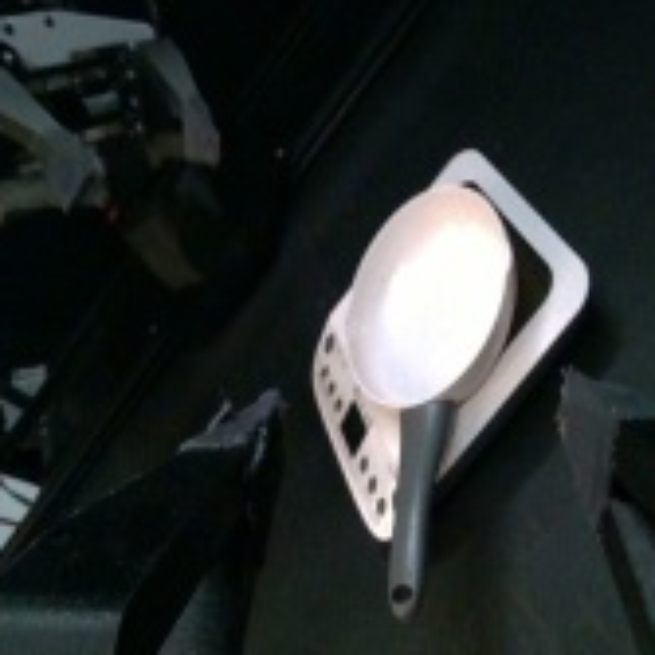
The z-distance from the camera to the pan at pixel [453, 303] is 37.8 centimeters.
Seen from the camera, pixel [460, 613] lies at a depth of 35.6 centimeters.
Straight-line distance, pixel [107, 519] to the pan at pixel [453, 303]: 30.6 centimeters.
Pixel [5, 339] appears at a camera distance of 78.7 centimeters.
